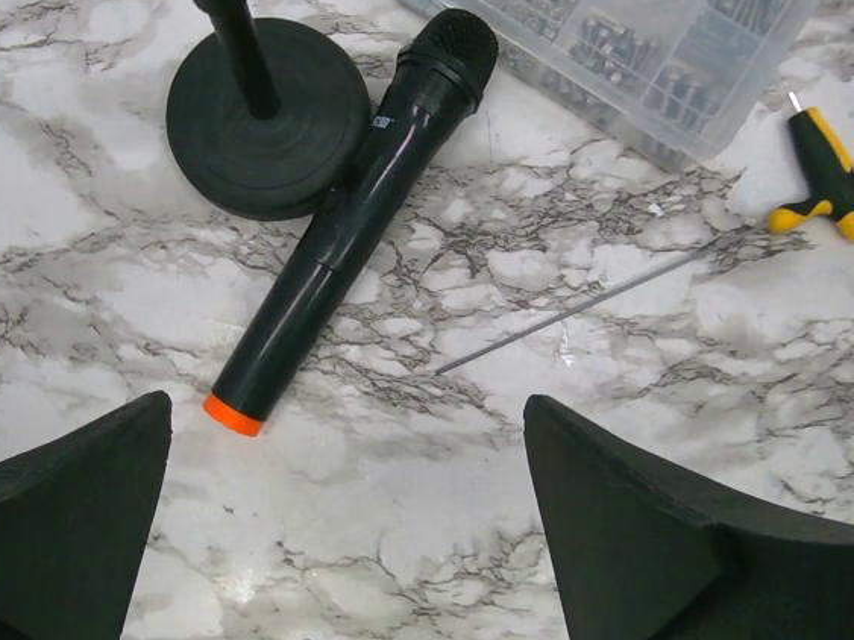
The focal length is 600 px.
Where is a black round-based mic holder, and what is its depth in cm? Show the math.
Position in the image: (269, 97)
Opposite edges: (171, 84), (368, 99)
Size in pixels = sqrt((368 - 171)**2 + (99 - 84)**2) = 198 px
Physical size ~ 10.6 cm
Distance from the camera = focal length * physical size / size in pixels = 600 * 10.6 / 198 = 32.1 cm
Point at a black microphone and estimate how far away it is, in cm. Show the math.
Position in the image: (445, 70)
Opposite edges: (241, 432), (474, 15)
Size in pixels = sqrt((474 - 241)**2 + (432 - 15)**2) = 478 px
Physical size ~ 23.8 cm
Distance from the camera = focal length * physical size / size in pixels = 600 * 23.8 / 478 = 29.9 cm
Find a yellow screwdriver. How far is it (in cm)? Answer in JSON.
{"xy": [825, 161], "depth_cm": 32.2}
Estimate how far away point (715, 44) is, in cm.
30.2
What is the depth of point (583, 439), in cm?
11.1
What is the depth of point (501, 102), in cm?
33.7
